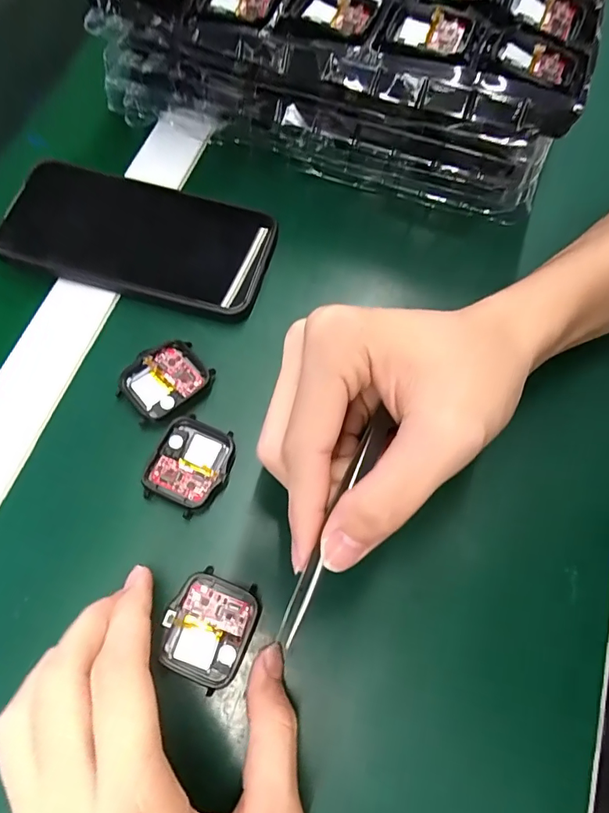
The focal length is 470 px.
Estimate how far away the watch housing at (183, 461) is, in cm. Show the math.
Edge pixels: (229, 433), (185, 518)
Actual size ≈ 4.9 cm
Apparent size = √((229 − 185)² + (518 − 433)²) = 96 px
Distance = focal length × actual size / apparent size = 470 × 4.9 / 96 = 24.0 cm
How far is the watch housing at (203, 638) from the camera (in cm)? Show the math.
Edge pixels: (229, 582), (184, 678)
Actual size ≈ 4.8 cm
Apparent size = √((229 − 184)² + (678 − 582)²) = 106 px
Distance = focal length × actual size / apparent size = 470 × 4.8 / 106 = 21.3 cm
